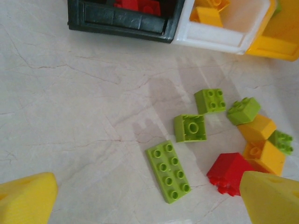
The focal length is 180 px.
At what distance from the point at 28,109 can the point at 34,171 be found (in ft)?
0.196

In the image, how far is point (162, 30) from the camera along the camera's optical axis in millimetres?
217

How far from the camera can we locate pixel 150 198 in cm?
19.9

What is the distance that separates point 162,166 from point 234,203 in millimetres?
117

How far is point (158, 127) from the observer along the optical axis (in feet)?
0.733

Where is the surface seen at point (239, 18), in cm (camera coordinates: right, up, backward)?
(13.4, 13.7, -26.2)

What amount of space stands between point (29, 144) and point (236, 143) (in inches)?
10.09

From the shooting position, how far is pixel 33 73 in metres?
0.188

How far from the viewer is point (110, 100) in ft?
0.690

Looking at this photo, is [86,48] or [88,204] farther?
[86,48]

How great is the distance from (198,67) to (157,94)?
0.274 feet

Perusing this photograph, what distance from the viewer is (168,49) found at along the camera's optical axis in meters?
0.258

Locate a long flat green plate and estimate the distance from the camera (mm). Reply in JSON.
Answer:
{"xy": [168, 170], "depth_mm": 204}

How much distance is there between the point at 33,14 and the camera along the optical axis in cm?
20.3

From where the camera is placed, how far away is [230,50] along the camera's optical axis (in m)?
0.258

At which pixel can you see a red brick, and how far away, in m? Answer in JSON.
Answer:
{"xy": [229, 173], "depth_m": 0.207}

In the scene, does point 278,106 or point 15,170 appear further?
point 278,106

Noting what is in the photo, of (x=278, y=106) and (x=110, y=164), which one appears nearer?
(x=110, y=164)

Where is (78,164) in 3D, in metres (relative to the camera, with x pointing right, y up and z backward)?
(-0.069, -0.051, -0.183)
